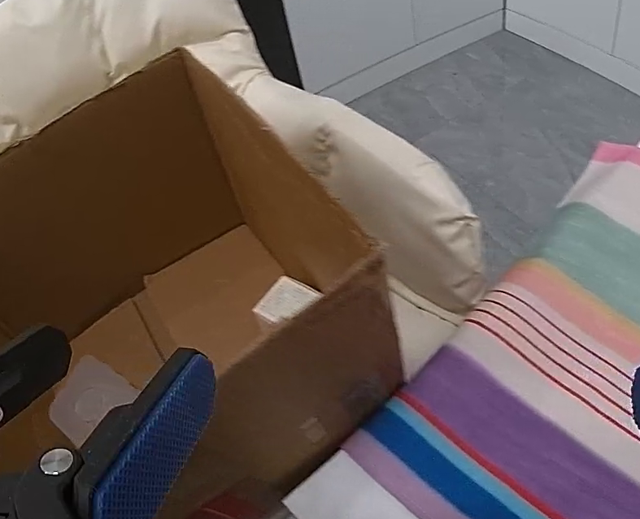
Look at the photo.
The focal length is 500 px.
Q1. Determine whether the spot at pixel (x=157, y=13) or the spot at pixel (x=309, y=281) is closer to the camera.
A1. the spot at pixel (x=309, y=281)

Q2. What distance is the striped cloth located at (x=549, y=432) from the camera at in centimeters? No need to be exact.
A2. 31 cm

Q3. Check which of the spot at pixel (x=150, y=113) and the cream padded chair located at (x=93, y=50) is farther from the camera.
A3. the cream padded chair located at (x=93, y=50)

Q4. Between the spot at pixel (x=35, y=408) and the spot at pixel (x=463, y=140), which is at greater depth?
A4. the spot at pixel (x=463, y=140)

Q5. Is the spot at pixel (x=90, y=225) farther from the camera than the spot at pixel (x=330, y=9), or is it the other way around?
A5. the spot at pixel (x=330, y=9)

